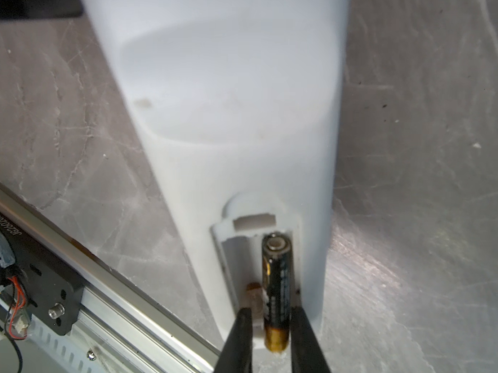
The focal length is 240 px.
Operator: If I put my fingers on the right side of the white remote control near (223, 84), from the camera's view, are they between the white remote control near (223, 84) and the aluminium rail near (118, 309)?
[A] no [B] yes
Robot: [A] no
Operator: If y grows downward from the top of the photo, does the white remote control near (223, 84) have a bigger y than the aluminium rail near (118, 309)?
[A] yes [B] no
Robot: [B] no
Operator: From the camera, which is not to the right of the other, the white remote control near (223, 84) or the aluminium rail near (118, 309)?
[A] the aluminium rail [B] the white remote control
Robot: [A] the aluminium rail
